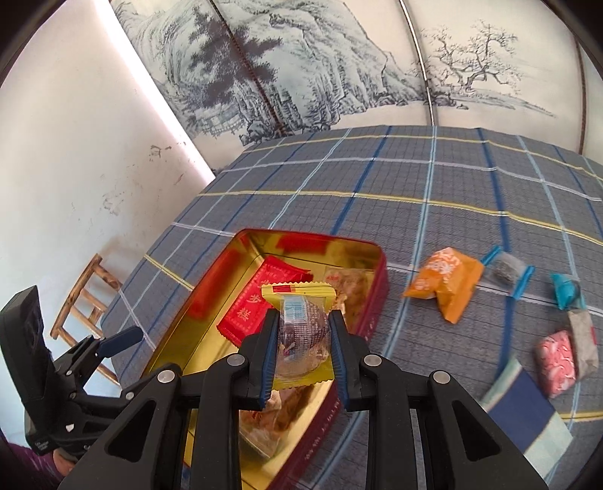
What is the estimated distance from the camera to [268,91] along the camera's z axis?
0.609 metres

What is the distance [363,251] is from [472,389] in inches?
6.04

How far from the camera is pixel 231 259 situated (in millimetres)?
267

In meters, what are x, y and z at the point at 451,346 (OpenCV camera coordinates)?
(0.121, 0.074, 0.150)

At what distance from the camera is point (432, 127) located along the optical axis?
1.274 feet

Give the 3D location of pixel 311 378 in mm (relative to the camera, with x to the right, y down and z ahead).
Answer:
(5, 64, 109)

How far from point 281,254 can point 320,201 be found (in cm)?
11.3

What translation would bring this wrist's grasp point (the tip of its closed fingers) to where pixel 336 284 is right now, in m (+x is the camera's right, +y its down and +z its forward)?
(0.030, -0.010, 0.080)

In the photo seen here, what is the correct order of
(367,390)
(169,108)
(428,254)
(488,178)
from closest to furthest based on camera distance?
(367,390) < (428,254) < (488,178) < (169,108)

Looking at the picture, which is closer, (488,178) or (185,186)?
(488,178)

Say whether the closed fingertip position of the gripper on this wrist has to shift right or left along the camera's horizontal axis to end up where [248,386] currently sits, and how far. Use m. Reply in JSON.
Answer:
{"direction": "left", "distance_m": 0.019}

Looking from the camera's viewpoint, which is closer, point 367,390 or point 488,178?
point 367,390

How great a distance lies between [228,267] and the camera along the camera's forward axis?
0.265 meters

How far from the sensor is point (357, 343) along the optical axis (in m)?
0.090

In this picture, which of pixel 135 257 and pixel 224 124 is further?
pixel 135 257

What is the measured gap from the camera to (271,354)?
3.46 inches

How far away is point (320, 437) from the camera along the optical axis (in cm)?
12.8

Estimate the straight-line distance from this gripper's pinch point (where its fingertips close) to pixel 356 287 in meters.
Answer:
0.082

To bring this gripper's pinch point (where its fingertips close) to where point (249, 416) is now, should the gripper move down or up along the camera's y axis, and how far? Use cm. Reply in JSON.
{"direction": "down", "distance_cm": 9.3}

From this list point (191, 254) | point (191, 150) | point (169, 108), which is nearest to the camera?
point (191, 254)

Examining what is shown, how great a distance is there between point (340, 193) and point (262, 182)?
19.9 cm

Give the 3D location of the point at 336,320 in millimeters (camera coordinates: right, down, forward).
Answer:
(16, 30, 105)

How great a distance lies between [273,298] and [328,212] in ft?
0.724

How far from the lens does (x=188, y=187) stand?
103.9 centimetres

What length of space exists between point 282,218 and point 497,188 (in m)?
0.325

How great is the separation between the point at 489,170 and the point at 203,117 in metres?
0.976

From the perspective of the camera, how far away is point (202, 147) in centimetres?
92.6
